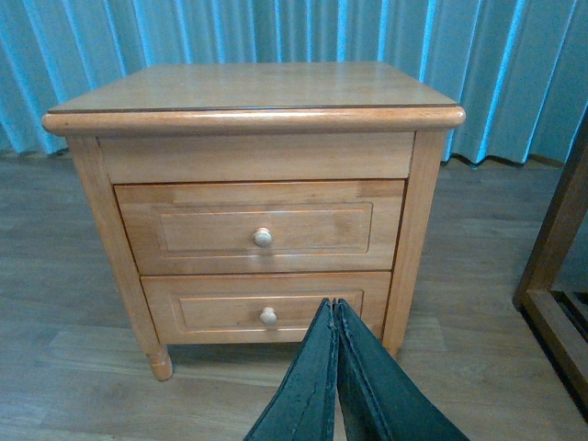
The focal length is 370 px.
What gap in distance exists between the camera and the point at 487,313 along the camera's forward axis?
2.632ft

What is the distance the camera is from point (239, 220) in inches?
18.78

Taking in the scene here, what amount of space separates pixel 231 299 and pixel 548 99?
5.178ft

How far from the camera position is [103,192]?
0.449m

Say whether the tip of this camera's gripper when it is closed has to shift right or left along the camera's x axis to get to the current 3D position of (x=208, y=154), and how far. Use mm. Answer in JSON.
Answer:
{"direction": "left", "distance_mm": 109}

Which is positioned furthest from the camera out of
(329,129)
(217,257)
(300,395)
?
(217,257)

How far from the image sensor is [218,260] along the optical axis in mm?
512

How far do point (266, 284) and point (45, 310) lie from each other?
2.024ft

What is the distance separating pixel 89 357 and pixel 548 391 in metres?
0.857

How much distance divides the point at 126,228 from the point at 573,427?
0.754m

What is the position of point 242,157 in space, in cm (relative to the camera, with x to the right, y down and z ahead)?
(-6.2, -7.9, 42.9)

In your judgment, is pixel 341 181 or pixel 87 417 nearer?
pixel 341 181

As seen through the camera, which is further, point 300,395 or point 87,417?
point 87,417

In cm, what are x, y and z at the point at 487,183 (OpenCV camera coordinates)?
(75.2, -16.4, 142.0)

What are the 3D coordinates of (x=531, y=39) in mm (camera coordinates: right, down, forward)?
(869, -684, 1331)

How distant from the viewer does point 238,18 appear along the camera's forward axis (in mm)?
1379

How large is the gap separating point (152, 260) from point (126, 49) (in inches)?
50.16

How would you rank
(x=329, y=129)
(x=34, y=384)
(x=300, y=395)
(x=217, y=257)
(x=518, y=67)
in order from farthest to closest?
(x=518, y=67)
(x=34, y=384)
(x=217, y=257)
(x=329, y=129)
(x=300, y=395)

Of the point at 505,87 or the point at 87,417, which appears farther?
the point at 505,87

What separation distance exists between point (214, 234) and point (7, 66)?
5.275 feet

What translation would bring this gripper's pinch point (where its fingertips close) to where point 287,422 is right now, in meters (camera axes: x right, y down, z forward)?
(-0.009, 0.010, -0.041)

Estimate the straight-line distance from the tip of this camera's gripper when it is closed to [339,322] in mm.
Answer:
13

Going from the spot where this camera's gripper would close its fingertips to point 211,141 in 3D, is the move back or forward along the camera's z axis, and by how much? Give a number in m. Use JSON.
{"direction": "forward", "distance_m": 0.316}

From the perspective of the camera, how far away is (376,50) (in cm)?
141.8

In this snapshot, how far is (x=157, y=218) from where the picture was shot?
474 mm

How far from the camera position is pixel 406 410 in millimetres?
62

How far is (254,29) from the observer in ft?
4.617
